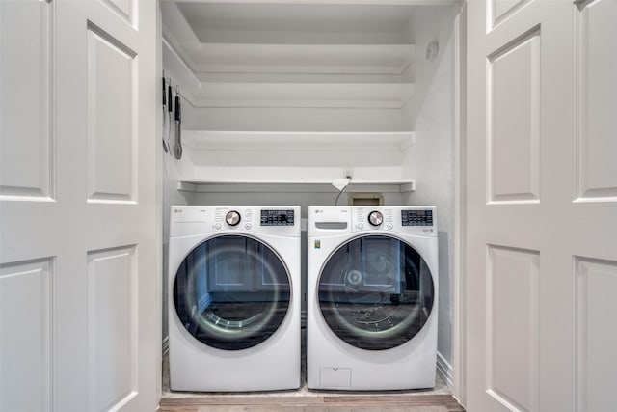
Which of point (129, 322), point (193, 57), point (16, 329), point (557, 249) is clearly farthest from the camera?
point (193, 57)

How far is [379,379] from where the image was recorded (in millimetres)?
1471

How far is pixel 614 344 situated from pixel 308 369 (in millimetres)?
1162

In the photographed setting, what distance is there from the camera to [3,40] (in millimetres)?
700

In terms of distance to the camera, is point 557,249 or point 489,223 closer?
point 557,249

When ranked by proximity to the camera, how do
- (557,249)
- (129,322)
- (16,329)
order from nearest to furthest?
(16,329), (557,249), (129,322)

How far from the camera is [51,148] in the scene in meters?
0.81

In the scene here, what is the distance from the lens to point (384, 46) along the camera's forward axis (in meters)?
2.01

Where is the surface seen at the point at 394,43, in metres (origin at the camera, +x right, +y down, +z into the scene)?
(0.66, -1.23, 2.25)

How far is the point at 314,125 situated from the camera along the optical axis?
7.52ft

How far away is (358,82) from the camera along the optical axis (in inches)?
88.0

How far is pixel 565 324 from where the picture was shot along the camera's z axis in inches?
33.9

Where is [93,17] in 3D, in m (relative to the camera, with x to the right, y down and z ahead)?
(-0.67, -0.58, 0.92)

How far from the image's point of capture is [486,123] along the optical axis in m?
1.14

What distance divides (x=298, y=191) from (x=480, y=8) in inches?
58.9

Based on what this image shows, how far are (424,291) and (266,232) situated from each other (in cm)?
83

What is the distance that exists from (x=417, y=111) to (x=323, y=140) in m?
0.66

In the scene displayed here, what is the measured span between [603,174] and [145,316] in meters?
1.57

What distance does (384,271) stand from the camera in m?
1.47

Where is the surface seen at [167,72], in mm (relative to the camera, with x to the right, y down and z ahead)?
(-864, -814, 1803)

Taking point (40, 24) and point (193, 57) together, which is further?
point (193, 57)

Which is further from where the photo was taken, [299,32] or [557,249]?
[299,32]

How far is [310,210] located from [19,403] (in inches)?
45.8
